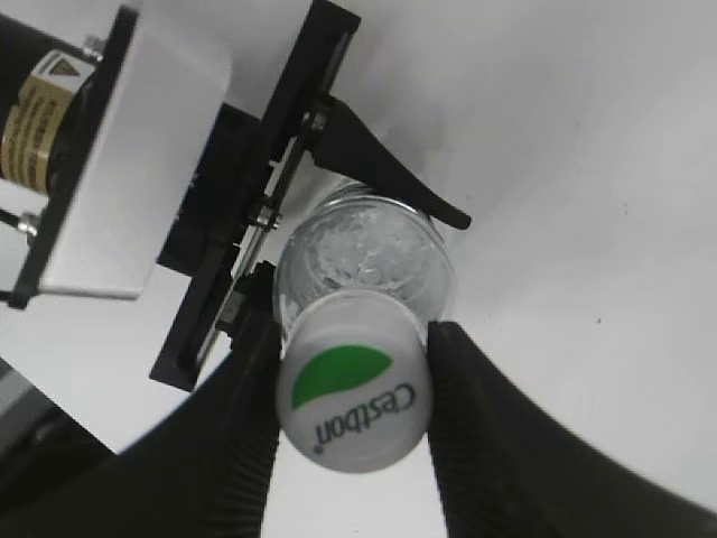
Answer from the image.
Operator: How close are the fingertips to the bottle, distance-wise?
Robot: approximately 49 millimeters
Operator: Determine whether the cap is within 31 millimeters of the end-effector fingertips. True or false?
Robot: true
